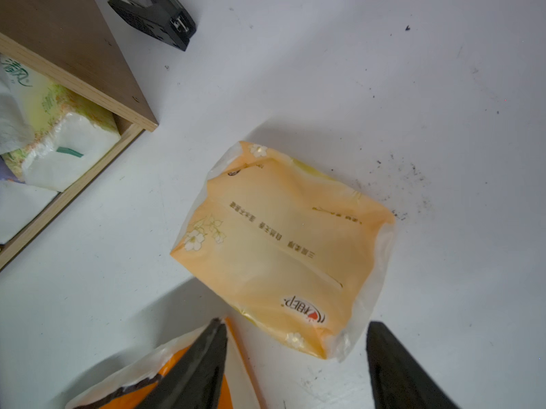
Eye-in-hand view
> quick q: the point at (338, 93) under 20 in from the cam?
Yes
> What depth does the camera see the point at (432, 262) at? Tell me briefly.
The point at (432, 262) is at a depth of 152 mm.
